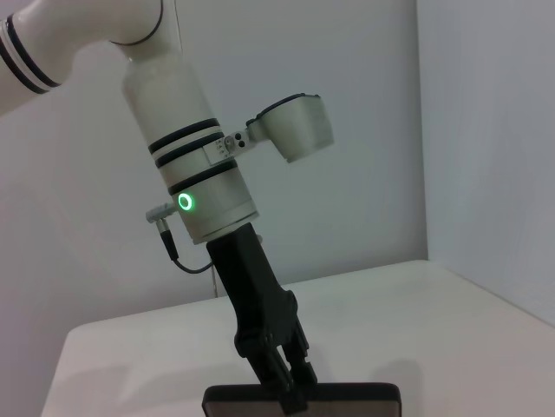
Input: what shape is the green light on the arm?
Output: a ring
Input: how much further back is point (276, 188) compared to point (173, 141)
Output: 17.3 inches
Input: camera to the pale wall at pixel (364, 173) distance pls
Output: 33.4 inches
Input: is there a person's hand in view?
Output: No, there's no hand in view.
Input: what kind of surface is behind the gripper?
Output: a plain white tabletop
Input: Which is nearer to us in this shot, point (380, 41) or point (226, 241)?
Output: point (226, 241)
